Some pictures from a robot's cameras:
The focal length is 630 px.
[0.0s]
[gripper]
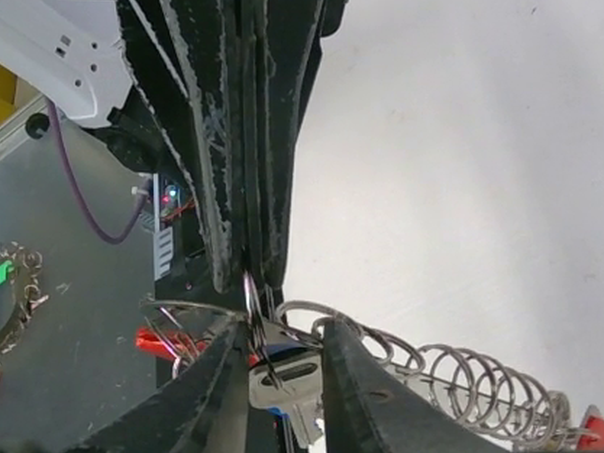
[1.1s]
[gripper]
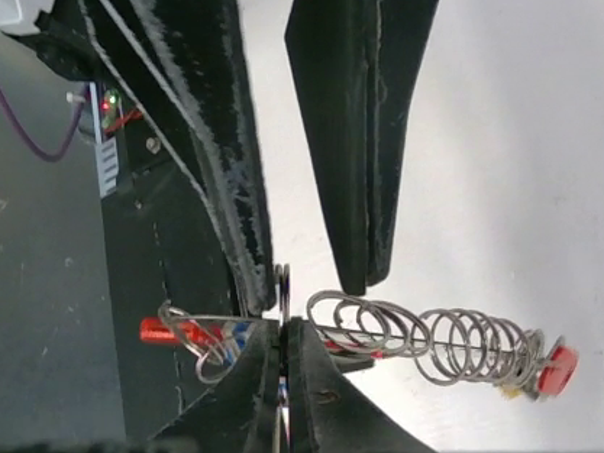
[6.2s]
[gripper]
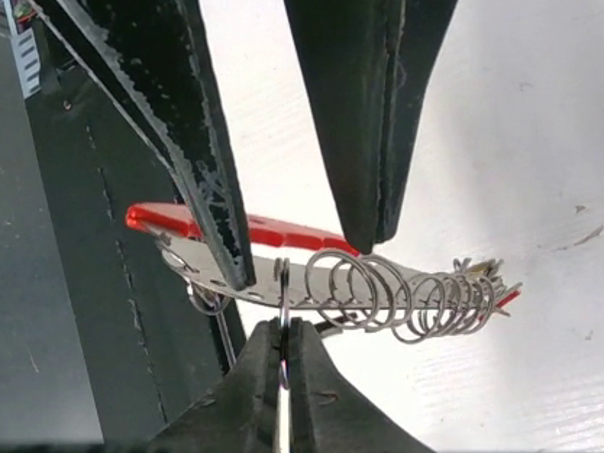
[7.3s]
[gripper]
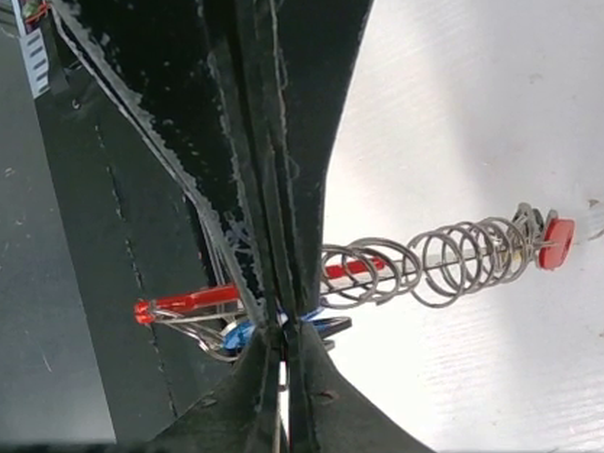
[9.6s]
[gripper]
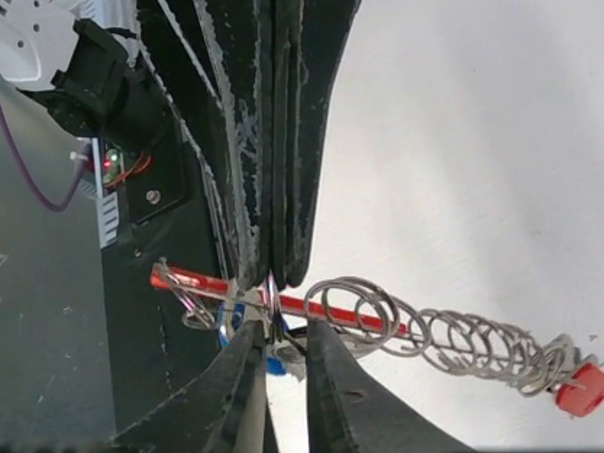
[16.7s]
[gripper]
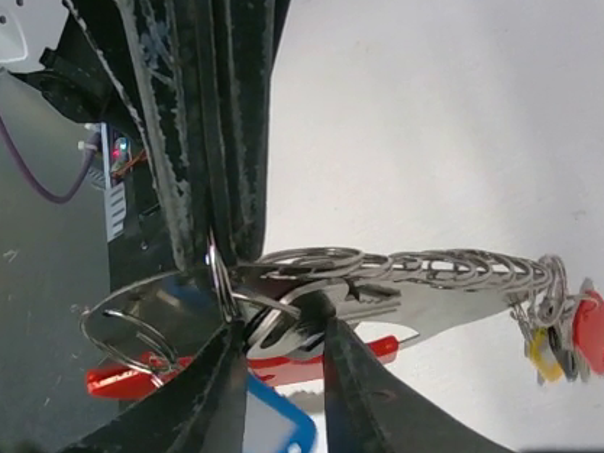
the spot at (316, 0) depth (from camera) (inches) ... 21.4
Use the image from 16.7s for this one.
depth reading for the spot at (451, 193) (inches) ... 16.4
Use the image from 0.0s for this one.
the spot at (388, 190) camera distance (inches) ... 20.4
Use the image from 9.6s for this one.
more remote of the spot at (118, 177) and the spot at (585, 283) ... spot at (118, 177)
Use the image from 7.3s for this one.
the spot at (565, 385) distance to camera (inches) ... 13.8
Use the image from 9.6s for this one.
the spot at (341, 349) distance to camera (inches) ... 4.8
